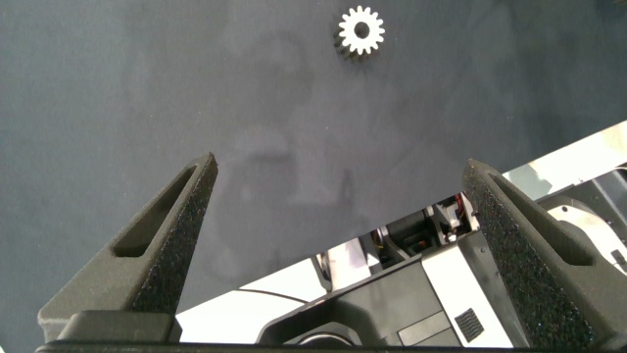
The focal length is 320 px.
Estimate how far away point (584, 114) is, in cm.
36.2
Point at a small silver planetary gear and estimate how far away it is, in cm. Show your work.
Pixel: (358, 37)
Edge pixels: (340, 28), (382, 36)
Size in pixels = sqrt((382 - 340)**2 + (36 - 28)**2) = 43 px
True size ~ 3.9 cm
Distance = focal length * true size / size in pixels = 320 * 3.9 / 43 = 29.0 cm
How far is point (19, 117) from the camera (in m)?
0.271
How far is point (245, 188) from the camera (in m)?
0.309
